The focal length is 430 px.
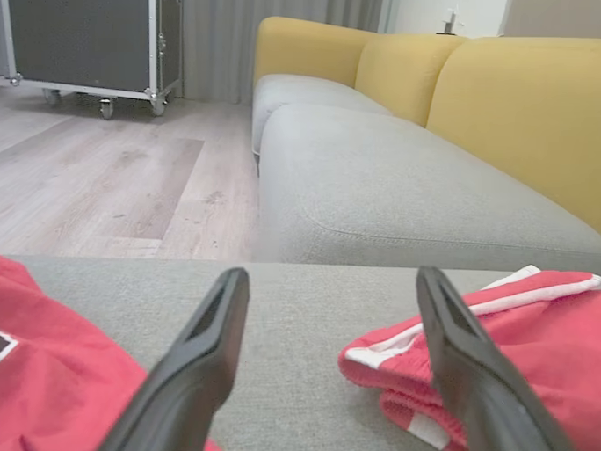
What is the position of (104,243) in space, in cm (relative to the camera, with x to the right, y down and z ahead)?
(-51.0, 4.9, 115.0)

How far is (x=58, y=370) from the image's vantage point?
210 mm

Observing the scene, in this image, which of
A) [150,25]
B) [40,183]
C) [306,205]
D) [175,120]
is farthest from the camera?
[175,120]

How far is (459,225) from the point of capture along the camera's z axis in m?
0.626

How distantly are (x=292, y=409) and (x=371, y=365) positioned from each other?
0.167 feet

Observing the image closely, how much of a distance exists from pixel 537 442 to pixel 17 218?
4.696ft

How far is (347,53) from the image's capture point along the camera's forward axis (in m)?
2.629

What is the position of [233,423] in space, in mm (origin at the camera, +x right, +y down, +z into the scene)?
(-34, 100, 213)

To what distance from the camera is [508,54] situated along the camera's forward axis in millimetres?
1174

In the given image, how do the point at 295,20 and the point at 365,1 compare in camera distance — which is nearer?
the point at 295,20

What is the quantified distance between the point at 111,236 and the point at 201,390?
1230 millimetres

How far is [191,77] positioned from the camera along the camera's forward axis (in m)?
3.417

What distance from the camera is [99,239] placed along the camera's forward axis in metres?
1.174

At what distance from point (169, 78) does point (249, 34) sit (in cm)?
89.4

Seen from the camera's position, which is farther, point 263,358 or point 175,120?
point 175,120

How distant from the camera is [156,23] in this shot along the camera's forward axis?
2279 mm

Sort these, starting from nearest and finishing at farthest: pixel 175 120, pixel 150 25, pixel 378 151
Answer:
1. pixel 378 151
2. pixel 150 25
3. pixel 175 120

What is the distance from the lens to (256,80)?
2.784 metres

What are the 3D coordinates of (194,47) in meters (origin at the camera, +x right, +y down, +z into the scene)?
(-0.791, -1.344, 3.348)

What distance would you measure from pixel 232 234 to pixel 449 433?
3.717ft

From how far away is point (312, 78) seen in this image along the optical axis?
8.330ft

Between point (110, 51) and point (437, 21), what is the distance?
1.741m

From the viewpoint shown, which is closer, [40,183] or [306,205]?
[306,205]
